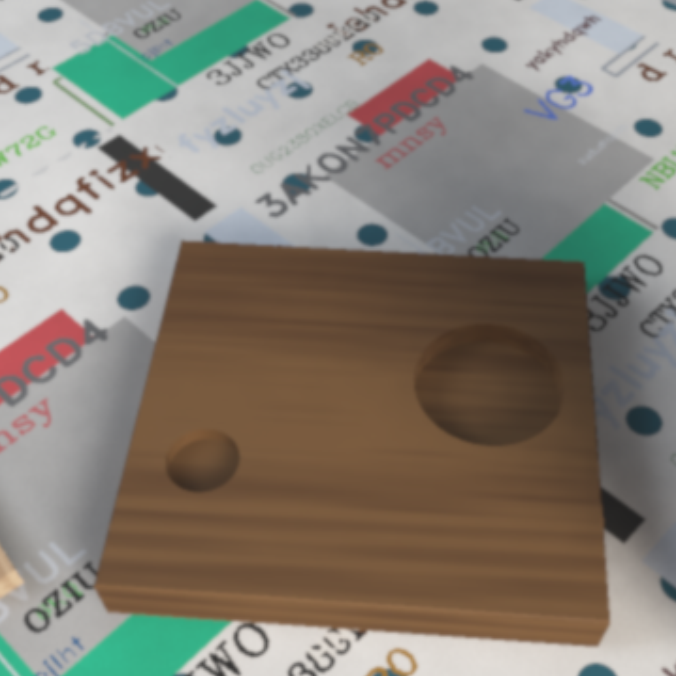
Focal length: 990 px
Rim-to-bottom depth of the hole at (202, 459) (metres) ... 0.005
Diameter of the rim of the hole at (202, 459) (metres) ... 0.019
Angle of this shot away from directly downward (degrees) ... 39
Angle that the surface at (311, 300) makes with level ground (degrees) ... 0
